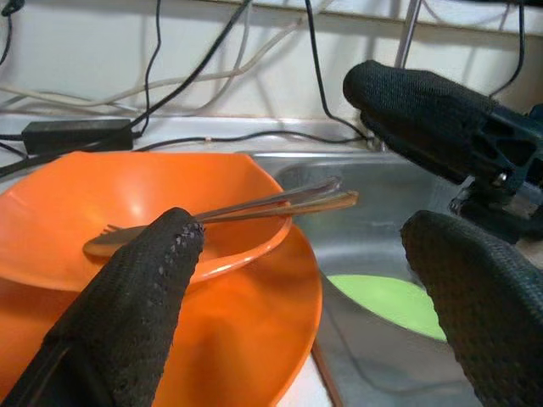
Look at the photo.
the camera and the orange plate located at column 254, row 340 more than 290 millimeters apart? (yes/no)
no
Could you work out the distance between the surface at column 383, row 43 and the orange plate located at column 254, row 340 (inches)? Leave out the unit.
21.7
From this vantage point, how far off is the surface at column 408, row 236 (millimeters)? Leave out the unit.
99
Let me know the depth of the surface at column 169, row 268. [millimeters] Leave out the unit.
77
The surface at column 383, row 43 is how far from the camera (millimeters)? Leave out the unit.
578
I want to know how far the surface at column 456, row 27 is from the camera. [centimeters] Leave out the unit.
58.0
